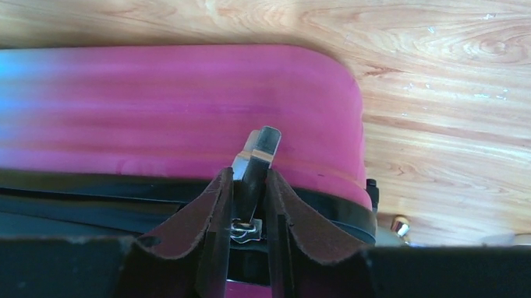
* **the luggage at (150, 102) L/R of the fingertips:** left
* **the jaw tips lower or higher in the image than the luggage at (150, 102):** lower
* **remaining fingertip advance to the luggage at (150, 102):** 5 centimeters
